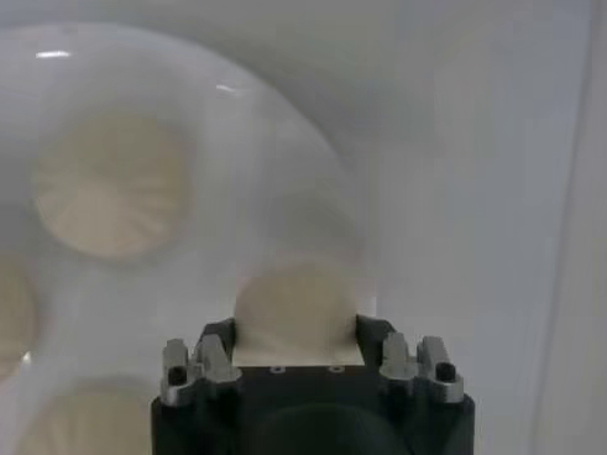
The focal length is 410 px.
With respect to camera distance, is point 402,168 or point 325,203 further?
point 402,168

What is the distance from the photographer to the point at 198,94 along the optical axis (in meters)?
0.230

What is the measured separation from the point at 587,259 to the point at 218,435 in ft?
1.132

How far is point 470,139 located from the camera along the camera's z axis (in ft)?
1.082

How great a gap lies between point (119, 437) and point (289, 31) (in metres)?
0.277

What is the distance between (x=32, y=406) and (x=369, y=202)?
247 mm

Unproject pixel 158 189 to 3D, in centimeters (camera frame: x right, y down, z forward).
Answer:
(-8.7, -2.2, 23.9)

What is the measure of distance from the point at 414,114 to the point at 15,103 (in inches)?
10.11

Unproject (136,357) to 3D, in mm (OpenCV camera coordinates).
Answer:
(-101, 79, 239)

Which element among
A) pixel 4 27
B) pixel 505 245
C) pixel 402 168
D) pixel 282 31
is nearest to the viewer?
pixel 4 27

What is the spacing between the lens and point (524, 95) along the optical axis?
0.348 metres

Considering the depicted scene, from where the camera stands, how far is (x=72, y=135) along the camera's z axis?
21.7 centimetres

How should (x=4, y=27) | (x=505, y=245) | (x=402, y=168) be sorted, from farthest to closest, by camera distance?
(x=505, y=245) > (x=402, y=168) > (x=4, y=27)

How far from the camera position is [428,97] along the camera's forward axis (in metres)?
0.314

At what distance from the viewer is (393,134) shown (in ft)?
0.998

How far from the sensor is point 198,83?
227mm

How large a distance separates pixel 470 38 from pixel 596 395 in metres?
0.316

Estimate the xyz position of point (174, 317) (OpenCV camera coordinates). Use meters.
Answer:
(-0.080, 0.055, 0.246)

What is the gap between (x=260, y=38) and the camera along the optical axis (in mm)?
265

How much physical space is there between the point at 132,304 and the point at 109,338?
24 mm

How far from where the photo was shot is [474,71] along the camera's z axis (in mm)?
329

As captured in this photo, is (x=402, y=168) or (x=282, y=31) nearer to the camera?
(x=282, y=31)
